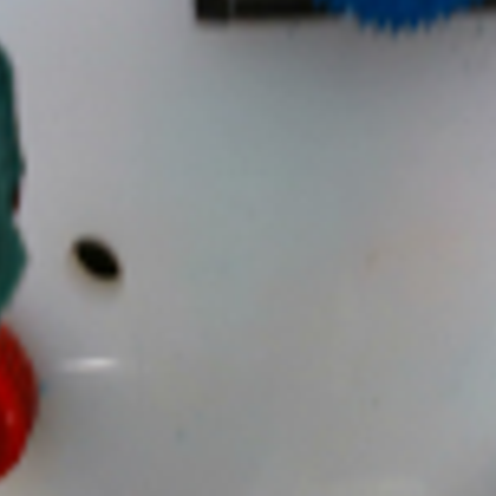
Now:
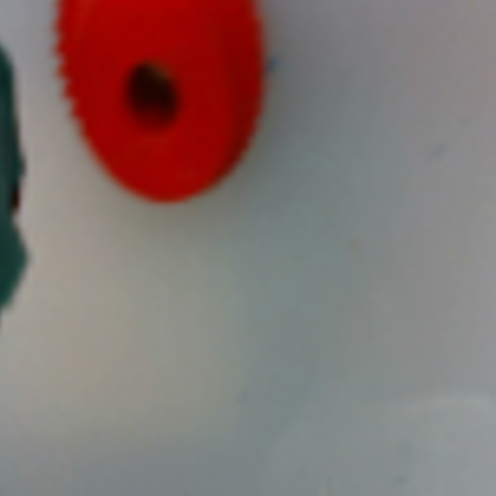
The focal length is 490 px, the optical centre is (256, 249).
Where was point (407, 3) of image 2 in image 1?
out of view
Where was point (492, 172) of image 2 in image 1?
out of view
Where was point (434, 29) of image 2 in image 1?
out of view
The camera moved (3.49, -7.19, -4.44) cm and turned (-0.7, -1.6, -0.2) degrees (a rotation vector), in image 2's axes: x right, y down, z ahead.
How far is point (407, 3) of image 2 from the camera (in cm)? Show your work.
In image 1: out of view, so can't triangulate
Estimated depth ≈ 29.6 cm
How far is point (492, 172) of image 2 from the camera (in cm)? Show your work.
In image 1: out of view, so can't triangulate
Estimated depth ≈ 32.8 cm
